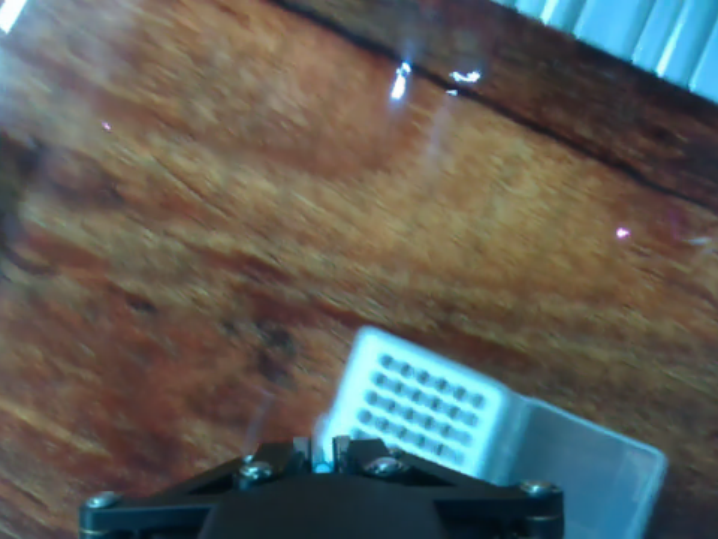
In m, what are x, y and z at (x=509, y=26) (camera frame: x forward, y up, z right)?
(0.429, 0.153, 0.094)

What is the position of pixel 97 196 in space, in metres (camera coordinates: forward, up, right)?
(0.417, 0.045, -0.163)

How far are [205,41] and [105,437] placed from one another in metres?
0.254

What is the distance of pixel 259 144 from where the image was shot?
422mm

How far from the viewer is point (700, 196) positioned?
1.398 feet

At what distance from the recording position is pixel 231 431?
0.412 m

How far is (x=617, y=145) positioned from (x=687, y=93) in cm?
5.5

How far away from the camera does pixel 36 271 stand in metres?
0.414

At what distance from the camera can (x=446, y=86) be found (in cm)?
42.6

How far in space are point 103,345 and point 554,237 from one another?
0.938 feet

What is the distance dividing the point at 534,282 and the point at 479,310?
3.8 cm

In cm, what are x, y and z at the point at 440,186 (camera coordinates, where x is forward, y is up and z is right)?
(42.3, 5.2, 5.1)

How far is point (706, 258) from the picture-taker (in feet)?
1.391

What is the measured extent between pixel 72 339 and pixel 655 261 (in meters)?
0.362

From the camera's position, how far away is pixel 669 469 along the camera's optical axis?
41.6cm

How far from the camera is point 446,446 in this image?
1.176 ft

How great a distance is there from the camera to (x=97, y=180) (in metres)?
0.418

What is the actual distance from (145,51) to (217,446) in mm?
251
